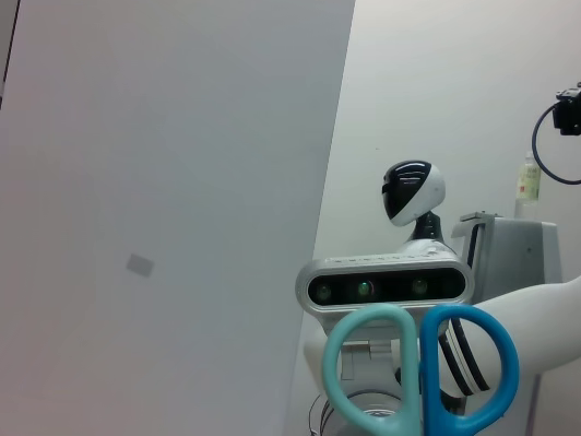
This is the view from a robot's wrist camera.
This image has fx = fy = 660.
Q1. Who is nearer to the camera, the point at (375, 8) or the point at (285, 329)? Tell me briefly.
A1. Looks like the point at (285, 329).

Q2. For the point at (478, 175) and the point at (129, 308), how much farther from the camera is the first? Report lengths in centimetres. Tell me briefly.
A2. Estimated 180.7cm.

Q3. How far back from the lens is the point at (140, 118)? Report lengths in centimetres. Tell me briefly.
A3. Somewhere near 79.6cm.

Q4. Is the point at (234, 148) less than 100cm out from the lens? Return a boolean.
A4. true

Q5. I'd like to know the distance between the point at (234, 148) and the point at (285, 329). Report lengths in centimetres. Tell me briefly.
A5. Just about 22.7cm.

